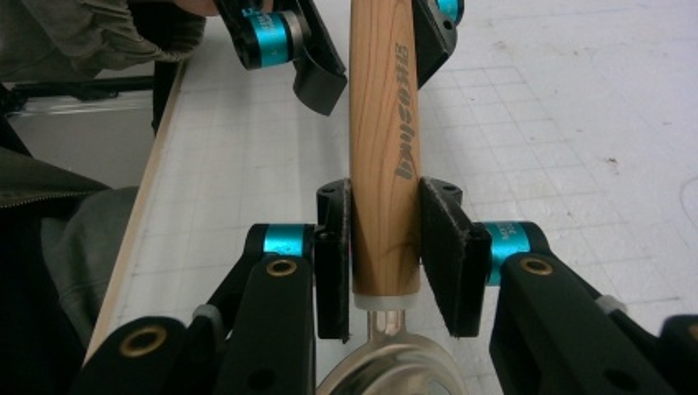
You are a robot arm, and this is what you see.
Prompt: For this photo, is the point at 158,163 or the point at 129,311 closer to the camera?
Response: The point at 129,311

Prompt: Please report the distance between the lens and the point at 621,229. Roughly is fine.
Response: 17 centimetres

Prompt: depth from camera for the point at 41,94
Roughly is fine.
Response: 131 centimetres

